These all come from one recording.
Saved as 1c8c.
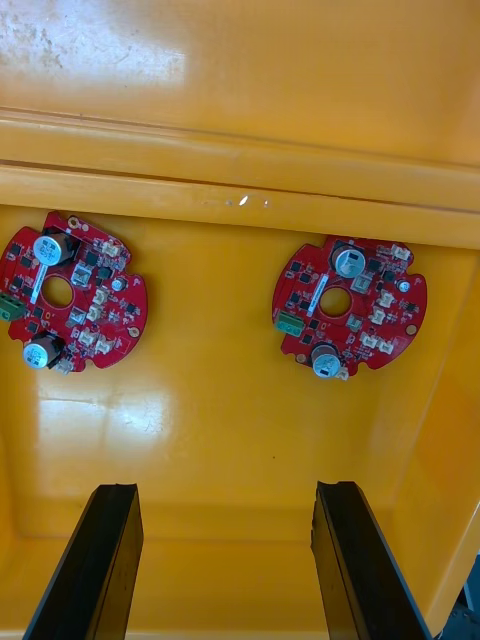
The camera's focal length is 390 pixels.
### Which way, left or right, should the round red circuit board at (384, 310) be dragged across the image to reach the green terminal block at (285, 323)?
left

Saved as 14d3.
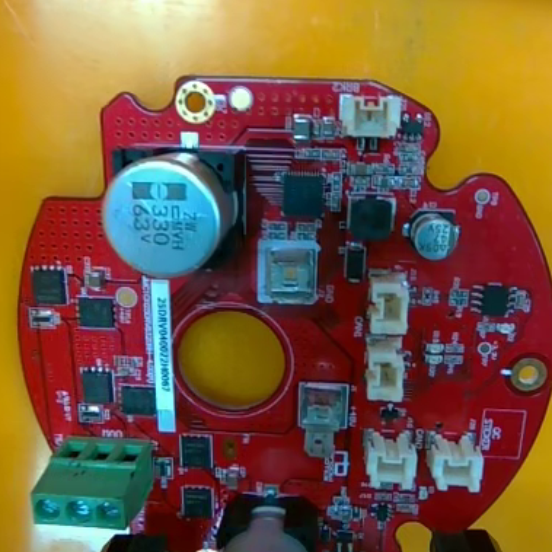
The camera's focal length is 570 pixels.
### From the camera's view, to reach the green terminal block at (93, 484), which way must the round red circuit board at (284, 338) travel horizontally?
left

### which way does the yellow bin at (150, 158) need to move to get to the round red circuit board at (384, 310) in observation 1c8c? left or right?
right

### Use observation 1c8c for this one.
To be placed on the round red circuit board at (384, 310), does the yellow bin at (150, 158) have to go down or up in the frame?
down

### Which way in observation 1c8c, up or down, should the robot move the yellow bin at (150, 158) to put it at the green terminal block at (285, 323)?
down

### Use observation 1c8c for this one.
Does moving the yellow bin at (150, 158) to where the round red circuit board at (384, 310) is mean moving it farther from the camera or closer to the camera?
farther

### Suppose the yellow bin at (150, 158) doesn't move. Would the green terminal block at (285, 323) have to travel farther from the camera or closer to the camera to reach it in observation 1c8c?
closer

